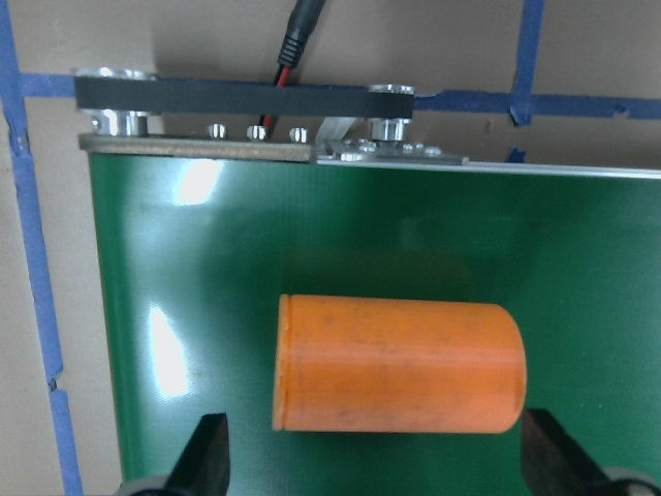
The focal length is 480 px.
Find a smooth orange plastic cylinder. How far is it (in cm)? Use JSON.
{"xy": [366, 364], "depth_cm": 15.4}
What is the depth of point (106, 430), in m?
0.275
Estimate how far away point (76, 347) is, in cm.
25.8
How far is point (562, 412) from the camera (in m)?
0.204
